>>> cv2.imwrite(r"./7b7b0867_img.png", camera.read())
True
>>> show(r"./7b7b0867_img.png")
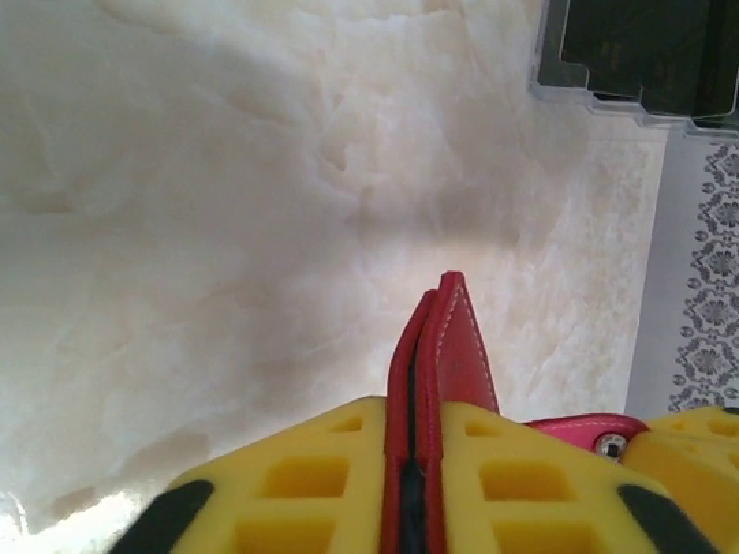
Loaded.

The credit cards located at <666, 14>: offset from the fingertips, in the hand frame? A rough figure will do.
5 inches to the right / 2 inches up / 10 inches forward
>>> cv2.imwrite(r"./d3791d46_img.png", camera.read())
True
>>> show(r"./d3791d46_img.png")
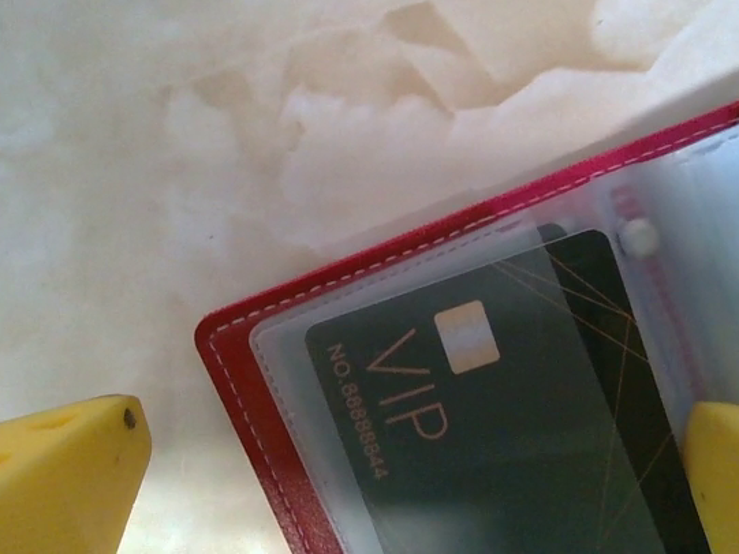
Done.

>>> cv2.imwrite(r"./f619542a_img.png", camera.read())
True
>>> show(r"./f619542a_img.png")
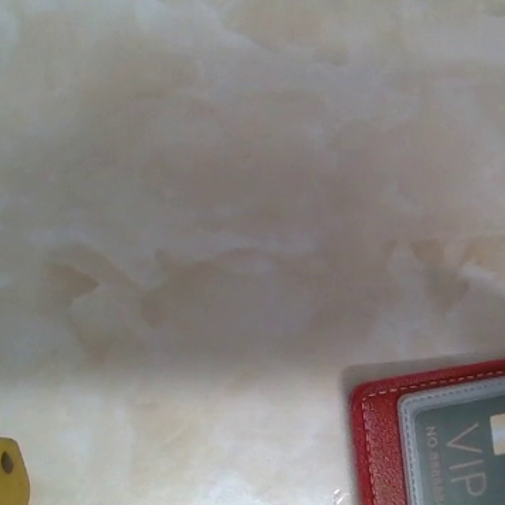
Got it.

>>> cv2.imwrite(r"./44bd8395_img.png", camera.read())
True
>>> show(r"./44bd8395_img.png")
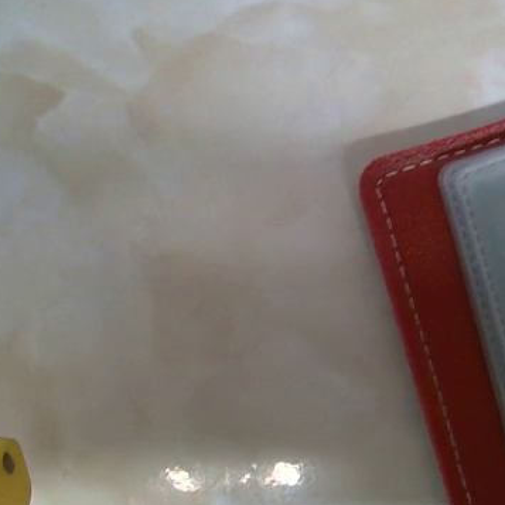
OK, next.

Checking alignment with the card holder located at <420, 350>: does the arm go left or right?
Right
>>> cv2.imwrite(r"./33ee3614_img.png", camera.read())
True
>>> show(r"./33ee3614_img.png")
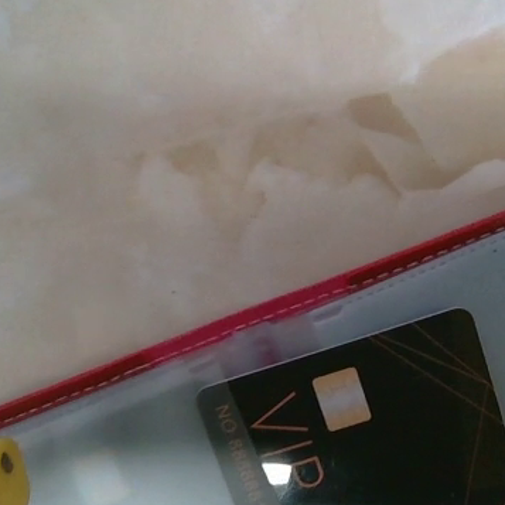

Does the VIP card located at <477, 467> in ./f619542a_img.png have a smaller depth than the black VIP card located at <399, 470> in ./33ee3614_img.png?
No
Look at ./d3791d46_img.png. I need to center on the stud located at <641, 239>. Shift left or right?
Right
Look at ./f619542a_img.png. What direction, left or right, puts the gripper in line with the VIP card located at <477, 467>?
Right
